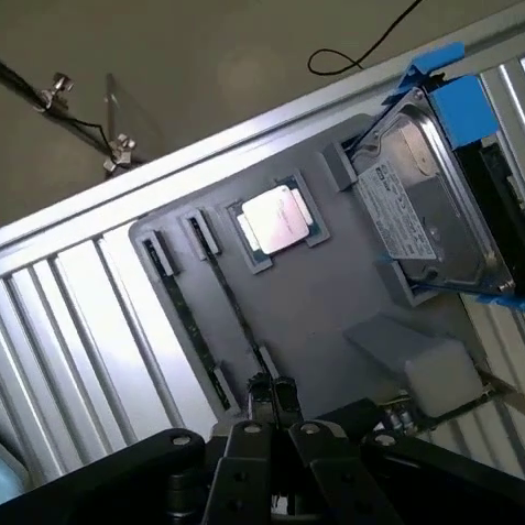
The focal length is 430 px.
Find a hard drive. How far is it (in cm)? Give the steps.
Pixel: (441, 205)
Edge pixels: (394, 105), (492, 294)
Size in the image = √((492 − 394)² + (294 − 105)²) = 213 px
Actual size ≈ 10.1 cm
Distance from the camera = focal length × actual size / size in the image = 430 × 10.1 / 213 = 20.4 cm
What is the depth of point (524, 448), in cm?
33.3
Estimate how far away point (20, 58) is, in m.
1.16
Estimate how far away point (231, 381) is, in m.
0.33
